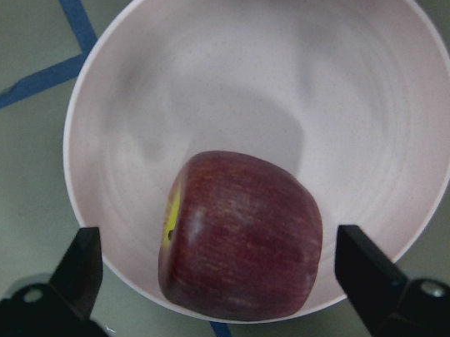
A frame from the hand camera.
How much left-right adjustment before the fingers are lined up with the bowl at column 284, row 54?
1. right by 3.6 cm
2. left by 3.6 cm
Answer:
1
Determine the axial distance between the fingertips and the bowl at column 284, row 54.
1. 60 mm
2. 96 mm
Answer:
1
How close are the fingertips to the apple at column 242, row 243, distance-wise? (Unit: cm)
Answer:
1.3 cm
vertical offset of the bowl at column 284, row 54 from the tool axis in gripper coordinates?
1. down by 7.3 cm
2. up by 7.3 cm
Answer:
2
